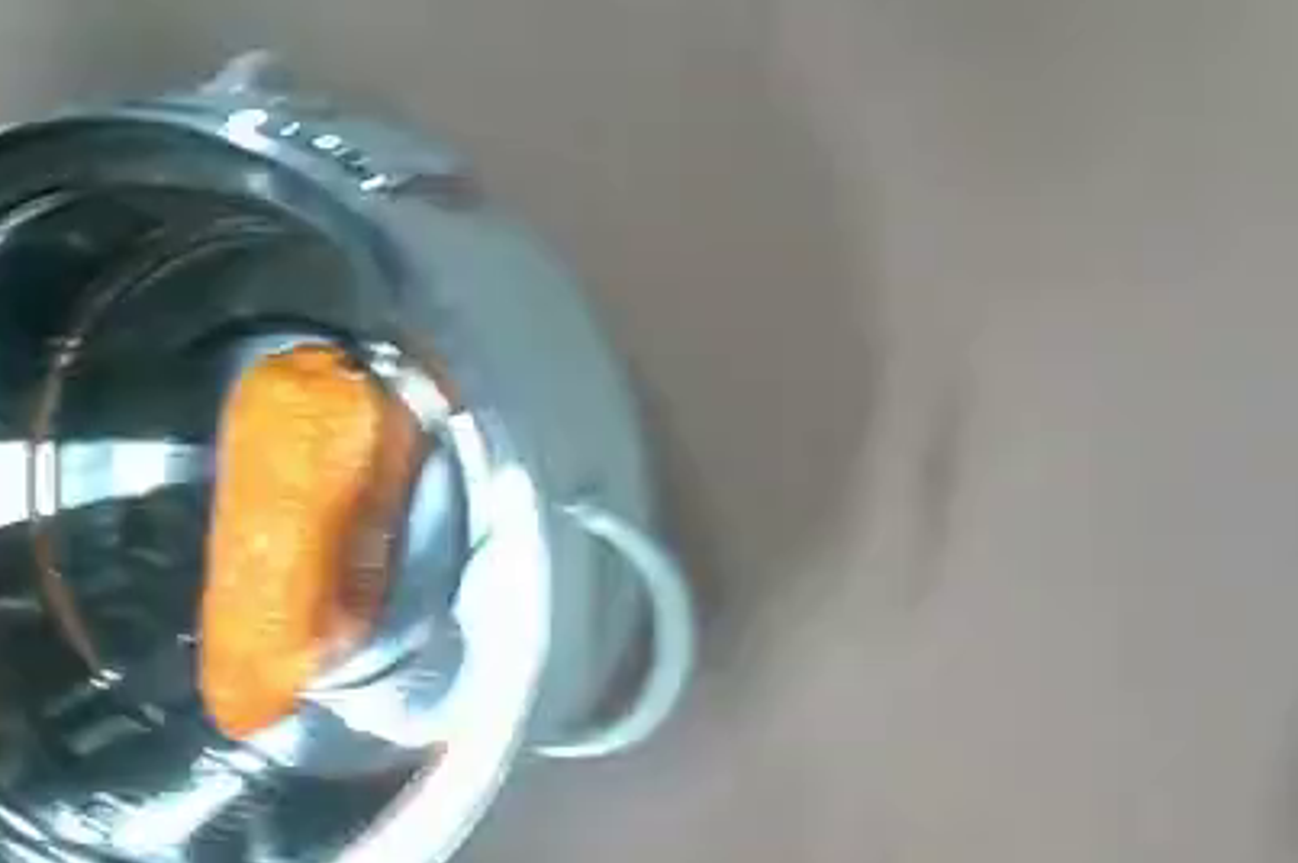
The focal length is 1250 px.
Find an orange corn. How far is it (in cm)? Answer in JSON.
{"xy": [317, 439], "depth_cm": 39.8}
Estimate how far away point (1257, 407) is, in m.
0.409
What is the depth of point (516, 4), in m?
0.434
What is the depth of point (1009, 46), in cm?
40.6
